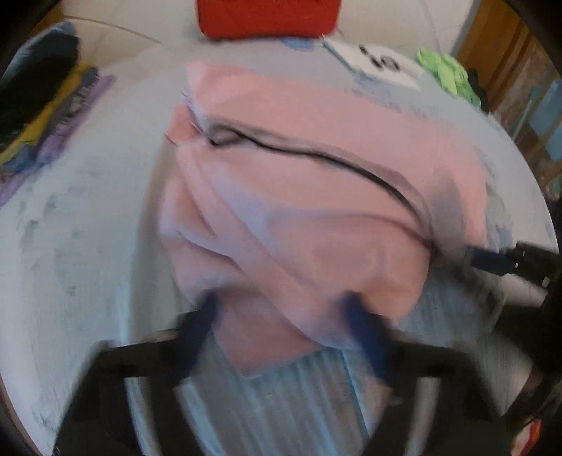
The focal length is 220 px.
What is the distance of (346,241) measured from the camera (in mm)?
115

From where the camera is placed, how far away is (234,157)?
0.453ft

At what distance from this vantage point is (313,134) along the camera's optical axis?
141 mm

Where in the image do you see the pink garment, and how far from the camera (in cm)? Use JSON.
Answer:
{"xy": [317, 176], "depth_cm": 12.8}

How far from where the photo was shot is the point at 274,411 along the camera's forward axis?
0.098 meters

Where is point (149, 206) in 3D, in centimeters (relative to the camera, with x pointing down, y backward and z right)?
(-2.3, -14.5, -10.1)

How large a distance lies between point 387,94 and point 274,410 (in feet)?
1.276

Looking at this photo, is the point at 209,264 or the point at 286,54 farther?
the point at 286,54

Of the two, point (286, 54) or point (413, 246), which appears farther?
point (286, 54)

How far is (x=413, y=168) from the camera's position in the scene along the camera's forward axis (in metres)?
0.122

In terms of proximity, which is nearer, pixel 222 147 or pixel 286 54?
pixel 222 147

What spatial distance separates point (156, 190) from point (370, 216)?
0.156 meters

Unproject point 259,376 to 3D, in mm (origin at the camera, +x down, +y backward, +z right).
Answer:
(82, -106, -12)

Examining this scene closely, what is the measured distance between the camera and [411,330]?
12.4 cm

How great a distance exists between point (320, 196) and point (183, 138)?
5.49 inches

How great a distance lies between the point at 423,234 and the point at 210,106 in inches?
6.95

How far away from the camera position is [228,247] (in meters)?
0.126

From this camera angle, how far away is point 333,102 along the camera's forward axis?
161 mm
